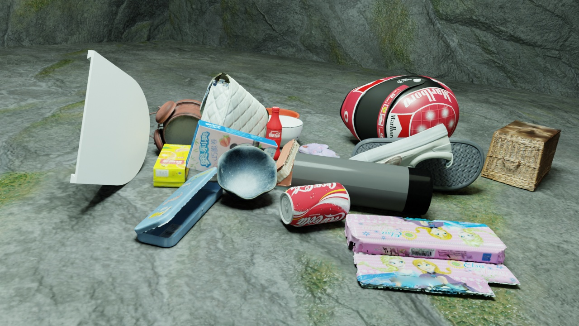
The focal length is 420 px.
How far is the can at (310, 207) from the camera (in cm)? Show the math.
Edge pixels: (279, 209), (350, 199)
Physical size ≈ 11.7 cm
Size in pixels = √((350 - 279)² + (209 - 199)²) = 72 px
Distance from the camera = focal length · physical size / size in pixels = 420 · 11.7 / 72 = 68.2 cm
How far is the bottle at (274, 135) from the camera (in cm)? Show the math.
Edge pixels: (276, 106), (274, 160)
Physical size ≈ 12.1 cm
Size in pixels = √((276 - 274)² + (160 - 106)²) = 54 px
Distance from the camera = focal length · physical size / size in pixels = 420 · 12.1 / 54 = 94.1 cm
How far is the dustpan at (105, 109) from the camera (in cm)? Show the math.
Edge pixels: (95, 51), (77, 184)
Physical size ≈ 23.2 cm
Size in pixels = √((95 - 77)² + (184 - 51)²) = 134 px
Distance from the camera = focal length · physical size / size in pixels = 420 · 23.2 / 134 = 72.7 cm
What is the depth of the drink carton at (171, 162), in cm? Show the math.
Edge pixels: (171, 144), (171, 187)
Physical size ≈ 8.5 cm
Size in pixels = 187 - 144 = 43 px
Distance from the camera = focal length · physical size / size in pixels = 420 · 8.5 / 43 = 83.0 cm
